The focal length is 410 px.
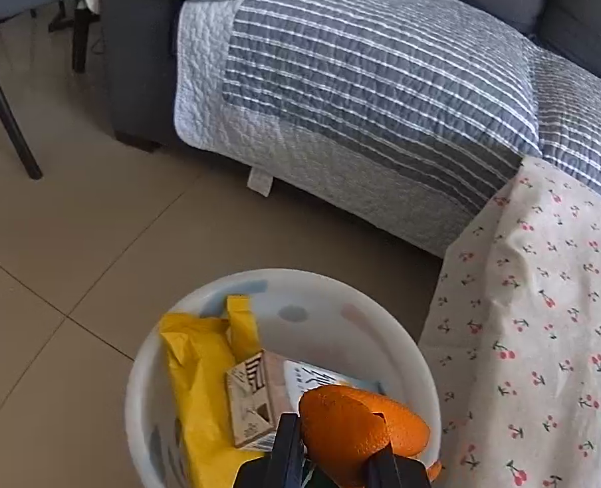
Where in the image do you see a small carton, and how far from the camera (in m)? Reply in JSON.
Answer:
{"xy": [249, 400], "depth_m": 0.198}

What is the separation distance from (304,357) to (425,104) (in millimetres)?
342

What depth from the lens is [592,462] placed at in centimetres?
18.3

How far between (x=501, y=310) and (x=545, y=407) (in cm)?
7.7

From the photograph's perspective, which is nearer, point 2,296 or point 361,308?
point 361,308

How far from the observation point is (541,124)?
1.498 ft

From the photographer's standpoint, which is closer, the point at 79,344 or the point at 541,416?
the point at 541,416

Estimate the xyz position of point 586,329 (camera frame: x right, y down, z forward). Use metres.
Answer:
(0.224, 0.058, 0.259)

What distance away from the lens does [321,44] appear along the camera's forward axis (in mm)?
488

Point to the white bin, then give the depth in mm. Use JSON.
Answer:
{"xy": [272, 288], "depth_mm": 263}

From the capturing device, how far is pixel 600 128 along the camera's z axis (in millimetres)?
443

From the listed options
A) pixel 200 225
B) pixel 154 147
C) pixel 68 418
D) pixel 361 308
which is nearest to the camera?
pixel 361 308

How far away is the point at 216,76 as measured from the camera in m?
0.574

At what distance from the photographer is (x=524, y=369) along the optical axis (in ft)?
0.764

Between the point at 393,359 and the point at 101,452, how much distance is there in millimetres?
404

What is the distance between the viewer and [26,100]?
3.089 ft

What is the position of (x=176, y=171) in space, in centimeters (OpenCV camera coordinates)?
(-24.6, -15.1, 78.1)

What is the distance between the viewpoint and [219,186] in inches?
30.15

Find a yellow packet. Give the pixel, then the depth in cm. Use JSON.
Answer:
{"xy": [201, 400], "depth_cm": 19.6}

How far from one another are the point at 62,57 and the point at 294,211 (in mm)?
1111
